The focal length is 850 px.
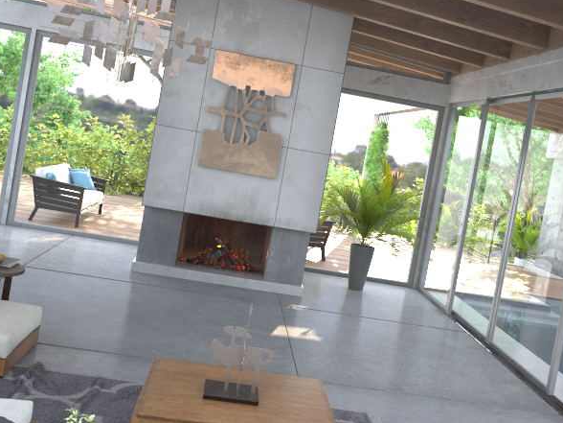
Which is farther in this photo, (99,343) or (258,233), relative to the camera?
(258,233)

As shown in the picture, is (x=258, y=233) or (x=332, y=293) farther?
(x=258, y=233)

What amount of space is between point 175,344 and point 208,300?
2007 millimetres

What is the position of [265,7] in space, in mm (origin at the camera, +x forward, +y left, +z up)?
(9814, 179, 2355)

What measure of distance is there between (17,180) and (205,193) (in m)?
3.35

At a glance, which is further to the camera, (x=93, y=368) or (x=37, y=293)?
(x=37, y=293)

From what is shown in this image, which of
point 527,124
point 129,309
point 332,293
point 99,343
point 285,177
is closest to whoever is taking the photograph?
point 99,343

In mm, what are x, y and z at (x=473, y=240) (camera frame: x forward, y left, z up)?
(10229, -2345, -353)

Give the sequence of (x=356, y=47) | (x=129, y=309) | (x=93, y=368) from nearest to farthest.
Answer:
(x=93, y=368) → (x=129, y=309) → (x=356, y=47)

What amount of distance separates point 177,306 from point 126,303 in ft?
1.67

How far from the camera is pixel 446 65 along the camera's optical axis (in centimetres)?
1155

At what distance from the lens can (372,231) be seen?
1150cm

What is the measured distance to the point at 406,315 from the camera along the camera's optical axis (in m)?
10.0

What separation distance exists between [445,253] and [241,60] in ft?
12.2

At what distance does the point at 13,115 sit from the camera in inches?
467

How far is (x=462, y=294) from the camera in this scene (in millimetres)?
10306

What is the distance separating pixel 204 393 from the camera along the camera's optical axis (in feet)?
15.1

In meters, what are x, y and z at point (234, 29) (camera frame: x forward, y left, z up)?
(9.82, 0.54, 2.09)

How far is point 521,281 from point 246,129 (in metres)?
3.59

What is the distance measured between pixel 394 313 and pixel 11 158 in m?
5.68

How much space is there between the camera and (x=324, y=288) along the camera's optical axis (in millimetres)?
11020

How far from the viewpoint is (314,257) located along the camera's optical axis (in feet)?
40.3

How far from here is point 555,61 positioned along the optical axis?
7981 mm
